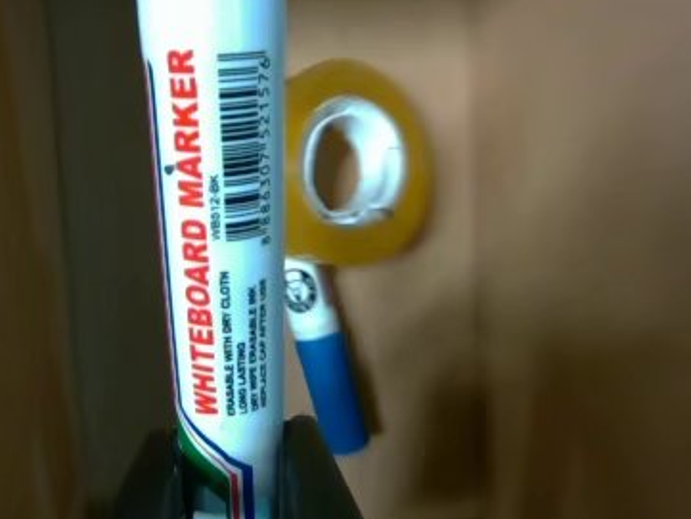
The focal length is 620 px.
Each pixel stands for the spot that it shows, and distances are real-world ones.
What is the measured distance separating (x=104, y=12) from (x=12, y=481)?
0.430ft

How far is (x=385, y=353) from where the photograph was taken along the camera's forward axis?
0.206 m

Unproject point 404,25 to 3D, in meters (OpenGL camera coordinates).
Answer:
(0.018, 0.072, -0.196)

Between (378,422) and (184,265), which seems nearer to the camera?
(184,265)

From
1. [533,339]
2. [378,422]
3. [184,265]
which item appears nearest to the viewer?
[184,265]

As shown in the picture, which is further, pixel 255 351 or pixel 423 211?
pixel 423 211

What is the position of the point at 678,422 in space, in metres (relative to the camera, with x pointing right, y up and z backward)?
(0.068, -0.034, -0.143)

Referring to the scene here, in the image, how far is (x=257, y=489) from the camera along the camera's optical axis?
7.9 centimetres

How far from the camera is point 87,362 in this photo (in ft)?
0.597

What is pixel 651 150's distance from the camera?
14.2cm

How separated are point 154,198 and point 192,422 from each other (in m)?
0.120

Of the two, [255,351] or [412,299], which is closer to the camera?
[255,351]

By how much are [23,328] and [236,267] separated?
9.1 cm

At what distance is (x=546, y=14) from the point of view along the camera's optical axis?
0.548 ft

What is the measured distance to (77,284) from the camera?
7.04 inches

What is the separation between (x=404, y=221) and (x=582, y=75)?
0.201ft

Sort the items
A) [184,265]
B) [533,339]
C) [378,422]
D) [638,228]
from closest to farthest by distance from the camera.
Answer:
[184,265], [638,228], [533,339], [378,422]

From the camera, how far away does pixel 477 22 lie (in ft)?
0.646

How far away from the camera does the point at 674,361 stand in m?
0.142

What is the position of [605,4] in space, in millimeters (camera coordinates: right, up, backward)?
(57, 57, -148)

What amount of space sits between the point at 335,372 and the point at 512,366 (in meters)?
0.053

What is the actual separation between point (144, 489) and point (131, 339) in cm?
12.4

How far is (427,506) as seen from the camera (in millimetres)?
216
